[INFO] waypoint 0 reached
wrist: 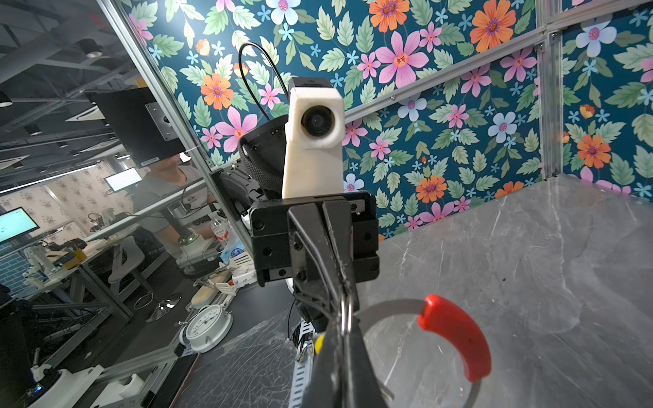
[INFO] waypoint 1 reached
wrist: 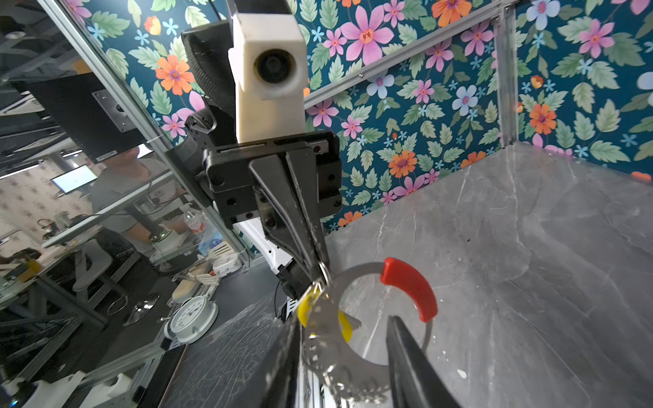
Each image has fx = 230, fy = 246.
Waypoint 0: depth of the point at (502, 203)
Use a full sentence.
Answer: Relative to the camera, the point at (502, 203) sits at a depth of 69.0 centimetres.
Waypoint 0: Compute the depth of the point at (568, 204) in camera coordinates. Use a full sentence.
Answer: The estimated depth of the point at (568, 204) from the camera is 59.1 centimetres.
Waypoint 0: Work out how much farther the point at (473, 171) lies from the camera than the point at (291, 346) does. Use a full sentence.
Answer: The front-to-back separation from the point at (291, 346) back to the point at (473, 171) is 23.0 centimetres.
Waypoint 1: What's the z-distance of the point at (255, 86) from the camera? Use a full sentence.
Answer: The distance from the camera to the point at (255, 86) is 12.8 centimetres.
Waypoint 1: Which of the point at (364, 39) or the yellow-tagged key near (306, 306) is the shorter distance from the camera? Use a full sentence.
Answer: Between the point at (364, 39) and the yellow-tagged key near (306, 306), the lens is nearest to the yellow-tagged key near (306, 306).
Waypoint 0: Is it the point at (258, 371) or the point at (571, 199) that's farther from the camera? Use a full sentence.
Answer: Of the two, the point at (258, 371) and the point at (571, 199), the farther is the point at (571, 199).
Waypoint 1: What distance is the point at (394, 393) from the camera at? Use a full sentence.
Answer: Looking through the camera, the point at (394, 393) is about 8.0 centimetres away.
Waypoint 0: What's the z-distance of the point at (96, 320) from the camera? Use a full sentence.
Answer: Along the camera's viewing axis, the point at (96, 320) is 248.1 centimetres out.
